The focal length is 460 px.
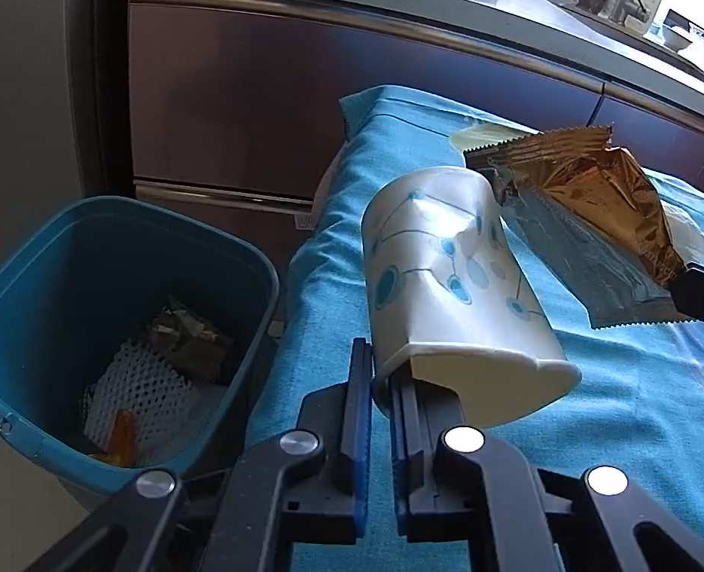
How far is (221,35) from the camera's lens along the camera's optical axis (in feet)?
1.73

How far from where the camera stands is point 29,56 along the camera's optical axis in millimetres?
423

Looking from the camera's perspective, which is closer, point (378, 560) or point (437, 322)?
point (437, 322)

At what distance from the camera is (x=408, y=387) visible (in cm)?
9.8

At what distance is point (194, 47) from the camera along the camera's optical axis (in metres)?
0.53

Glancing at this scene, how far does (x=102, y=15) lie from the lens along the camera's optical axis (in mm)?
483

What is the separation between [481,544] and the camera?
0.202ft

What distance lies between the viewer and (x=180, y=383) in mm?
391

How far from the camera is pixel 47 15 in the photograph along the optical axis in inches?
15.37

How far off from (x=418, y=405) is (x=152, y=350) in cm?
36.9

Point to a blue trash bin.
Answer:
(18, 303)

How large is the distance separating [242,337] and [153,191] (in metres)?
0.46

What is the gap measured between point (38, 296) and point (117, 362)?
0.12 metres

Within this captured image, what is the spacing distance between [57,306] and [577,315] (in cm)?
37.7

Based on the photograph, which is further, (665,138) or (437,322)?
(665,138)

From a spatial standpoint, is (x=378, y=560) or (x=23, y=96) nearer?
(x=378, y=560)

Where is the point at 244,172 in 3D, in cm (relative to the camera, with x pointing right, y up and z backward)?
(-16.8, 17.2, -69.2)

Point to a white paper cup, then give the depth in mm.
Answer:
[451, 288], 123 mm

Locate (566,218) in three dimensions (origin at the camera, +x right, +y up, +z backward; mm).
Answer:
(85, 25, -170)
